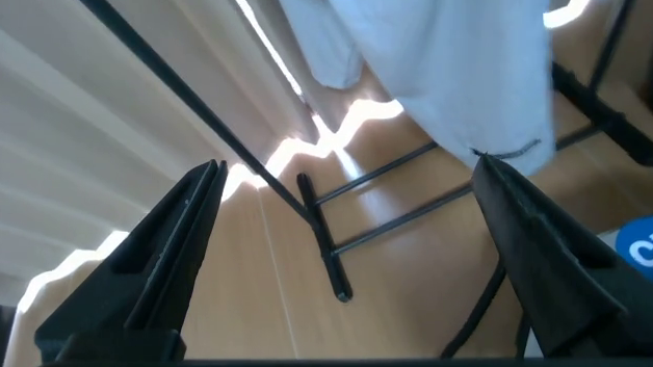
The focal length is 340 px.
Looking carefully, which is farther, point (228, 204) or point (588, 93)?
point (228, 204)

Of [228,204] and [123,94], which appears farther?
[228,204]

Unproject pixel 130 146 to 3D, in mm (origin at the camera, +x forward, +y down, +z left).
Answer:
(809, -91, 474)

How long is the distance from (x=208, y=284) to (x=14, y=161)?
547 millimetres

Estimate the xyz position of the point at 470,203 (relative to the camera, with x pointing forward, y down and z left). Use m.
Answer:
(0.804, 0.046, -0.341)

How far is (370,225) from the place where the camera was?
0.869 metres

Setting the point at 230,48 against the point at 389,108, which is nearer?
the point at 230,48

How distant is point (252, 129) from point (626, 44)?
0.934 meters

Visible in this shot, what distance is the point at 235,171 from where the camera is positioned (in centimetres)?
107.7

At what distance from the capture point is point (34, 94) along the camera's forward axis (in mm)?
647

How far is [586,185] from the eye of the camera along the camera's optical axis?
0.724 meters

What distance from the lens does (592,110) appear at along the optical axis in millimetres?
765

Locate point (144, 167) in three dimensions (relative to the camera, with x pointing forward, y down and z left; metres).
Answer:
(0.893, -0.042, 0.486)

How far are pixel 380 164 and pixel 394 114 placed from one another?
0.549 ft

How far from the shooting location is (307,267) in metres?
0.877

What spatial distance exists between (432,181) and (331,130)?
0.329 metres

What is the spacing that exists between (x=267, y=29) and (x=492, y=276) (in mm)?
685

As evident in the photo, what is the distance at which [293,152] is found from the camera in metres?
1.056

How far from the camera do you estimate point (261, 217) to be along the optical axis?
1.007m

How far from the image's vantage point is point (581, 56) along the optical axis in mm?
827

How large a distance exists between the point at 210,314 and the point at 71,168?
51.4cm
